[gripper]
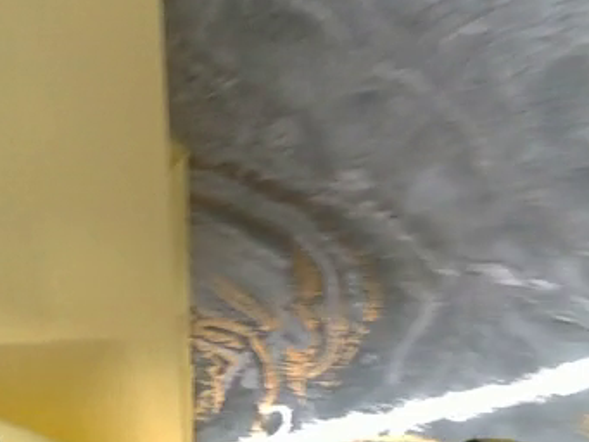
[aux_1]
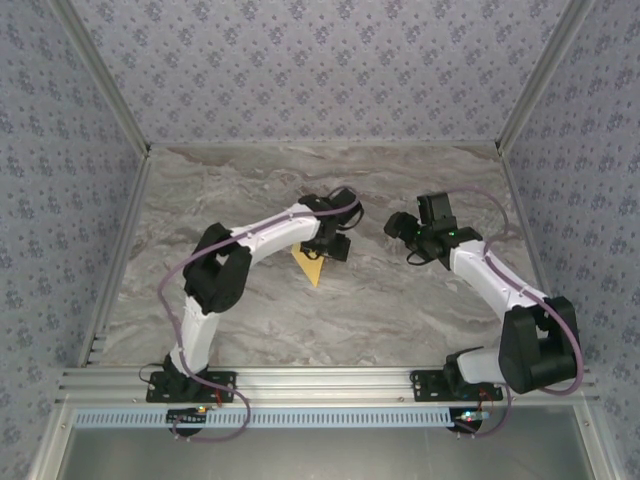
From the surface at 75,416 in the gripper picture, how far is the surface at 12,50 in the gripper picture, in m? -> 0.070 m
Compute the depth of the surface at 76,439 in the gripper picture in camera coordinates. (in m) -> 0.130 m
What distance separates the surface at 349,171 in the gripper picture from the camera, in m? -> 0.124 m
